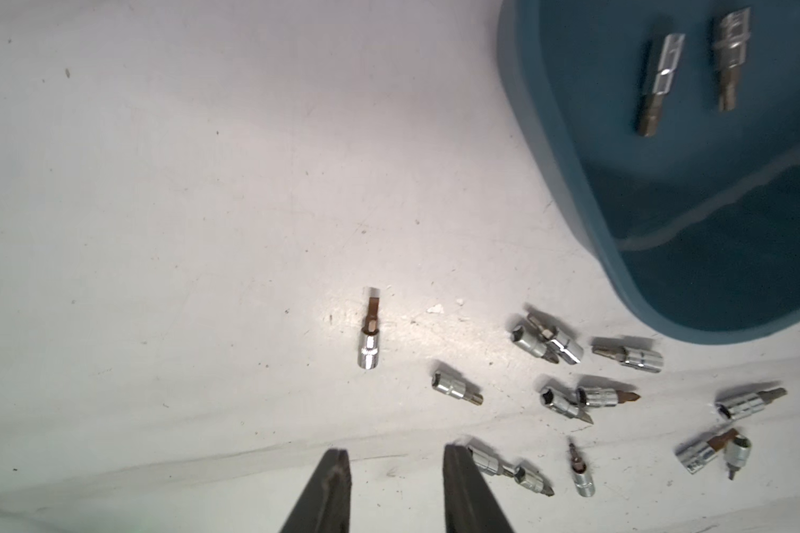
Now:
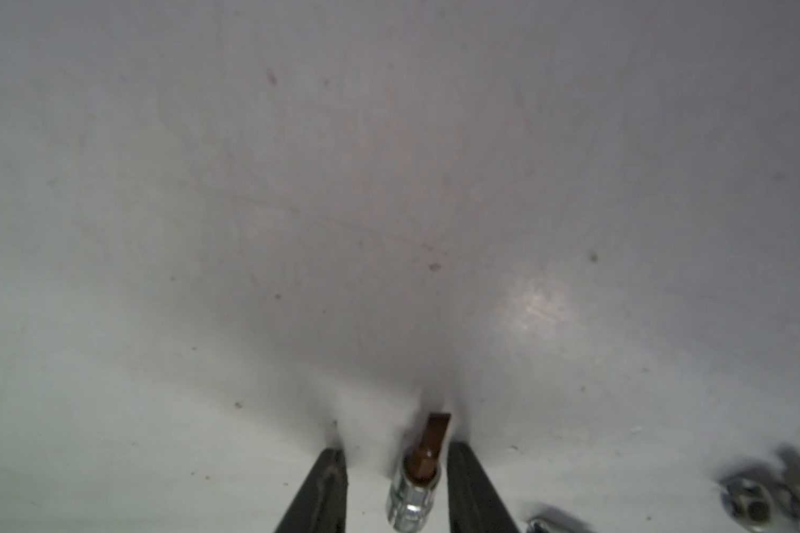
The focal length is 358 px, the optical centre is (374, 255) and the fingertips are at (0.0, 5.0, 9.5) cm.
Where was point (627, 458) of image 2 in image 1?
[464, 322]
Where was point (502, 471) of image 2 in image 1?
[410, 338]
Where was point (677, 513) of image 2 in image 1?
[503, 358]
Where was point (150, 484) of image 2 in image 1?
[235, 376]
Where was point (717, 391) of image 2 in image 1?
[485, 277]
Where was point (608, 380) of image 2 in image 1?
[441, 277]
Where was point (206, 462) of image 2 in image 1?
[267, 354]
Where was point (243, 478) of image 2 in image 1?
[285, 363]
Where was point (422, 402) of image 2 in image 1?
[367, 294]
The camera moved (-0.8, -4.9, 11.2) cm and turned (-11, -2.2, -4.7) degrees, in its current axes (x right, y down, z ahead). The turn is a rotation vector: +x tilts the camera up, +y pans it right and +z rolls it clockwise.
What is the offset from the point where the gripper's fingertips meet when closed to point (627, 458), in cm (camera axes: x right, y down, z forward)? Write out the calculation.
Same point in image 1: (464, 322)
Lens distortion: small
Without the rotation = (464, 322) rotated by (11, 2.2, 4.7) degrees = (474, 260)
Parallax in y = 260 − 458 = -198 px
Pixels from centre = 260 − 255 = 5 px
Depth = (focal length × move down − pixels from centre × move ahead) / parallax = (358 × (-4.9) − 5 × 11.2) / (-198) = (-1754.2 − 56) / (-198) = -1810.2 / (-198) = 9.1 cm
Right of the camera ≈ 6.5 cm
Down from the camera ≈ 4.9 cm
From the fingertips = (right, down, depth) − fingertips = (6.5, 4.9, 9.1) − (0.0, 5.0, 9.5) = (6.5, -0.1, -0.4) cm
Between the fingers? no
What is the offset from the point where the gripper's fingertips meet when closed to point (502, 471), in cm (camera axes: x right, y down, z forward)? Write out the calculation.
Same point in image 1: (410, 338)
Lens distortion: small
Without the rotation = (410, 338) rotated by (11, 2.2, 4.7) degrees = (419, 271)
Parallax in y = 271 − 471 = -200 px
Pixels from centre = 271 − 255 = 16 px
Depth = (focal length × move down − pixels from centre × move ahead) / parallax = (358 × (-4.9) − 16 × 11.2) / (-200) = (-1754.2 − 179.2) / (-200) = -1933.4 / (-200) = 9.7 cm
Right of the camera ≈ 3.4 cm
Down from the camera ≈ 5.5 cm
From the fingertips = (right, down, depth) − fingertips = (3.4, 5.5, 9.7) − (0.0, 5.0, 9.5) = (3.4, 0.5, 0.2) cm
Between the fingers? maybe
